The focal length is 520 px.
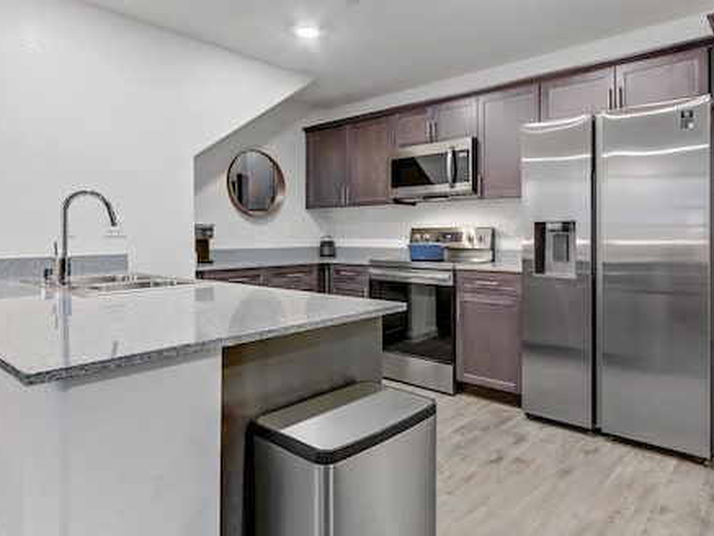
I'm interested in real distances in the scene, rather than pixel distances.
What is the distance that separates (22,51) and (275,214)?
2460 mm

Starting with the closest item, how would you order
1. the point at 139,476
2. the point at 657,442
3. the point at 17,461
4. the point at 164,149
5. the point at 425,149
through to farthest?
1. the point at 139,476
2. the point at 17,461
3. the point at 657,442
4. the point at 164,149
5. the point at 425,149

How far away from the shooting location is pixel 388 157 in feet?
14.3

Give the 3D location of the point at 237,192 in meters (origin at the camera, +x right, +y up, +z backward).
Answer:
(-1.04, 0.67, -4.50)

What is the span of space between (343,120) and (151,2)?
210 cm

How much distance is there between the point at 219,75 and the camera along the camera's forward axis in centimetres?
354

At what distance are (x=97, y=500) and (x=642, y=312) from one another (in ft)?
8.63

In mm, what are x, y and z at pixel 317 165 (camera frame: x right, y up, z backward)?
(-378, 988, -4947)

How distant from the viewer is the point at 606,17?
3015mm

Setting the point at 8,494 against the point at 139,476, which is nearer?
the point at 139,476

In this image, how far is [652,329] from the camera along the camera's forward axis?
8.88 ft

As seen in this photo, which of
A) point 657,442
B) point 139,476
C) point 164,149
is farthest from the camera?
point 164,149

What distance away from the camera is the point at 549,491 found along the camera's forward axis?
2337mm

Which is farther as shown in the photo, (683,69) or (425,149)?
(425,149)

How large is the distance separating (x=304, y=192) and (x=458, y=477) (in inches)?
129

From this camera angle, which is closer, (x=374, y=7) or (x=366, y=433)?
(x=366, y=433)

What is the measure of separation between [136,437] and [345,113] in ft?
14.4

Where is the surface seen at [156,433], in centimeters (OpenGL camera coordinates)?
(-44, -36, -116)

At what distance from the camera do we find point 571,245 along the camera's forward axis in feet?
10.2

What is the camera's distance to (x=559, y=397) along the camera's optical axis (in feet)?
10.1

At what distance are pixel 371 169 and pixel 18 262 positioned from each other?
274cm

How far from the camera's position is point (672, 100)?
2713 millimetres

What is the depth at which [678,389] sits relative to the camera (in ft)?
8.68
